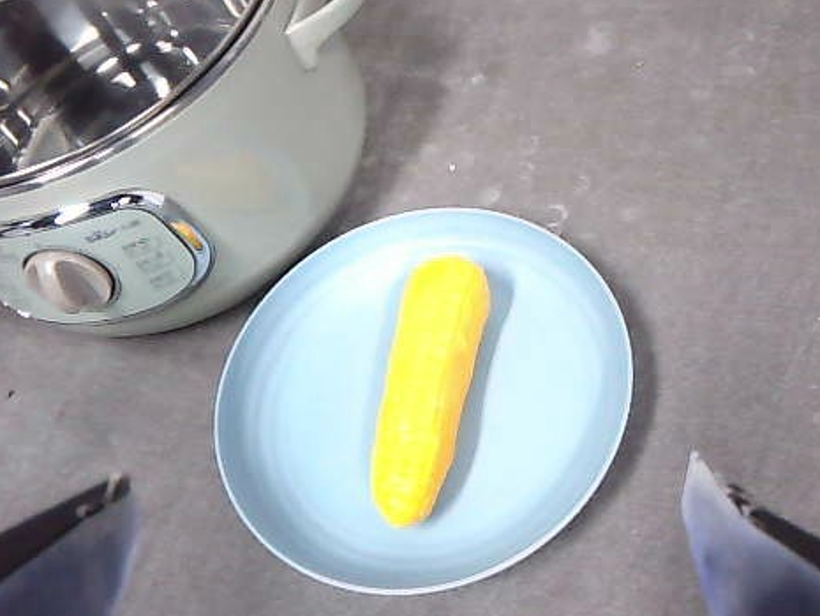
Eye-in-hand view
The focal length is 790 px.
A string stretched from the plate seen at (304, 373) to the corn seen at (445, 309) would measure 0.09 m.
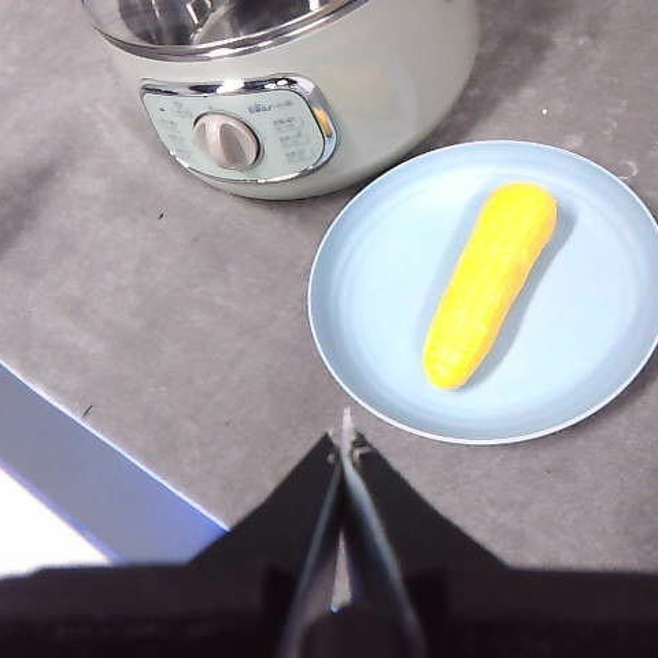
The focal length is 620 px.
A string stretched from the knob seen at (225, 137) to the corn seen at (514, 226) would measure 0.18 m.
